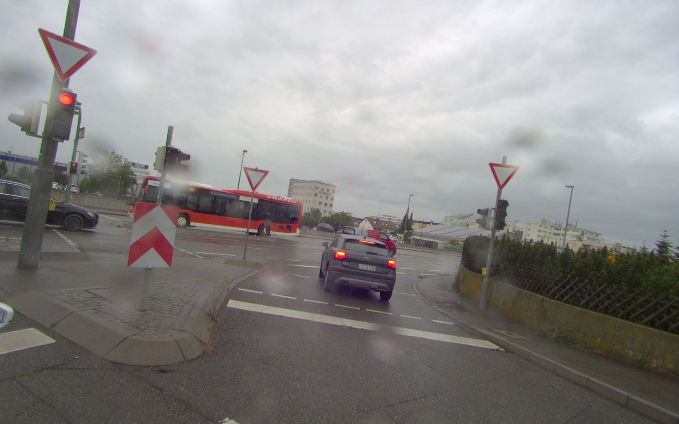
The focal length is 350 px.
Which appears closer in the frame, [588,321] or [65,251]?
[588,321]

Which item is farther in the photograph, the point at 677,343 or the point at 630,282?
the point at 630,282

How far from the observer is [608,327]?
6.53 meters

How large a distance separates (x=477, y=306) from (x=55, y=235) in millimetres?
13393

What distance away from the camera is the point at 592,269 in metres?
7.14

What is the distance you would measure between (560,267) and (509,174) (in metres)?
3.04

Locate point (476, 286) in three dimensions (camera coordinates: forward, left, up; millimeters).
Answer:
(11632, -4502, -2080)

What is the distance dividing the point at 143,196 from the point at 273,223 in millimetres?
9176

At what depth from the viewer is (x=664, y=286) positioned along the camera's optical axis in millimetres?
6000

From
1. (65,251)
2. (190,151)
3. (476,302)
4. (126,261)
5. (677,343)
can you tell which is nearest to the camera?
(190,151)

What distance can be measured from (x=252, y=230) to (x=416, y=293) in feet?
55.8

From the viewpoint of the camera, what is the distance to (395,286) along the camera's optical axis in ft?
28.4

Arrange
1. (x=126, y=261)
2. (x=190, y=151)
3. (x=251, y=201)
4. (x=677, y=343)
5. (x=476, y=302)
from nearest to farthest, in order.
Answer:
(x=190, y=151)
(x=677, y=343)
(x=126, y=261)
(x=476, y=302)
(x=251, y=201)

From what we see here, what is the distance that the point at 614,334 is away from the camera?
642 cm

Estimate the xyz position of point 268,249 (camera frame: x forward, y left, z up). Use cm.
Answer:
(1848, 384, -142)

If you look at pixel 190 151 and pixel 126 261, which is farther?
pixel 126 261

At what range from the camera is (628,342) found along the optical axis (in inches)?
242

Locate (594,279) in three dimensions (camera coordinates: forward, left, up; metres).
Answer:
(7.01, -5.09, -1.12)

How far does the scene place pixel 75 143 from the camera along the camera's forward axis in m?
6.40

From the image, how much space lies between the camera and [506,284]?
9.69 m

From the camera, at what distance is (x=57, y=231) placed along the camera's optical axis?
12232 millimetres

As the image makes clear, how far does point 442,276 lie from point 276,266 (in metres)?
11.3

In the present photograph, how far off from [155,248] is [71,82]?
423 centimetres
